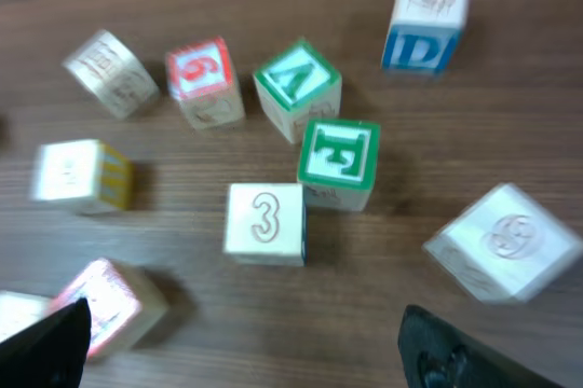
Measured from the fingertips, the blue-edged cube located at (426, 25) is 6.0 inches away.
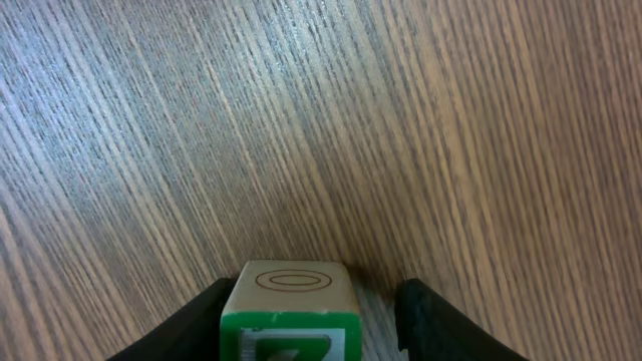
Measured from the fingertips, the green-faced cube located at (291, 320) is 1.1 inches away.
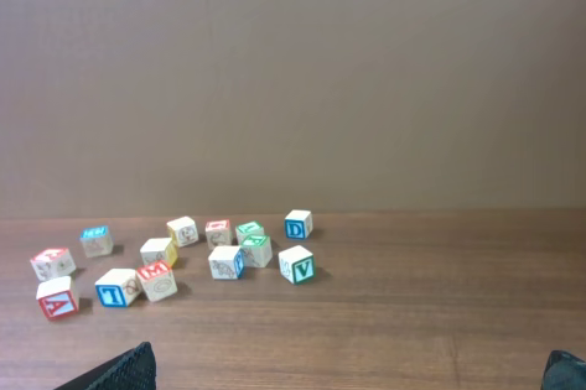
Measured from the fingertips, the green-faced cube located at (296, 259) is 14.2 inches away.
